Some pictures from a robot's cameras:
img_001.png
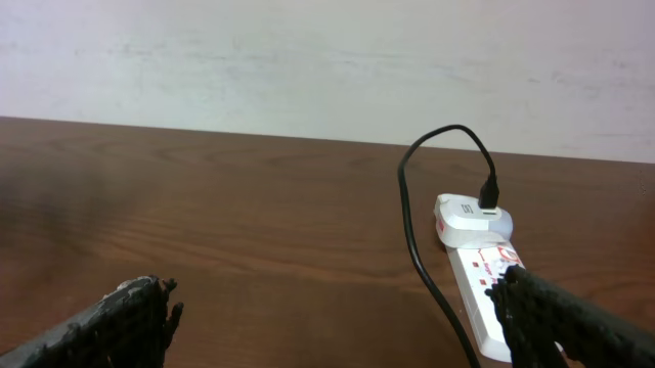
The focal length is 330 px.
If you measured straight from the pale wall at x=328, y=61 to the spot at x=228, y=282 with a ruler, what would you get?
0.399 m
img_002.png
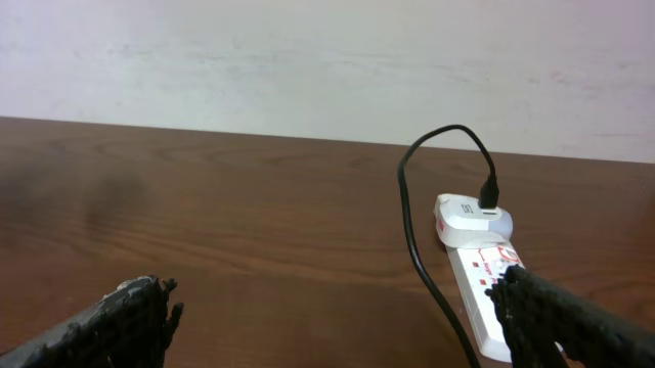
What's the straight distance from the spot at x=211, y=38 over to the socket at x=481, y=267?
0.530 m
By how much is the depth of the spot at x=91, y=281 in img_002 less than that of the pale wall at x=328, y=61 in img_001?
0.247 m
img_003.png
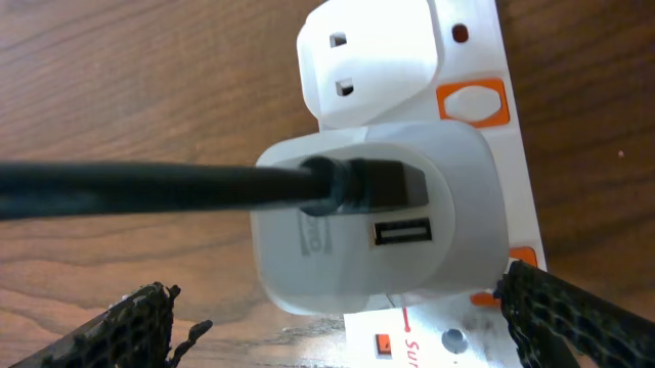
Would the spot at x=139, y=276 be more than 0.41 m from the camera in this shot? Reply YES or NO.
NO
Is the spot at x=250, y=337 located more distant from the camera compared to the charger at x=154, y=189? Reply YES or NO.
YES
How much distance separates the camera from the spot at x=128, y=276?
0.191 m
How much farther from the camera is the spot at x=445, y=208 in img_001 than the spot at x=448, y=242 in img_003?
0.265 m
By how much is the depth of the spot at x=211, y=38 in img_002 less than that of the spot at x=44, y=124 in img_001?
0.096 m
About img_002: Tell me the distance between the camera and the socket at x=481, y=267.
0.304 m
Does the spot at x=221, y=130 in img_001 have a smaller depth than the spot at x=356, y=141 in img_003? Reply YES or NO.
NO
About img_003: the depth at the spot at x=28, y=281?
0.226 m
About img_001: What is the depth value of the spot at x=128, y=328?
0.074 m
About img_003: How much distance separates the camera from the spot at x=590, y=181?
0.113 m
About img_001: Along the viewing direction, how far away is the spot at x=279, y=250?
0.357 m
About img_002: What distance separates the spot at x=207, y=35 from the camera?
0.557 m
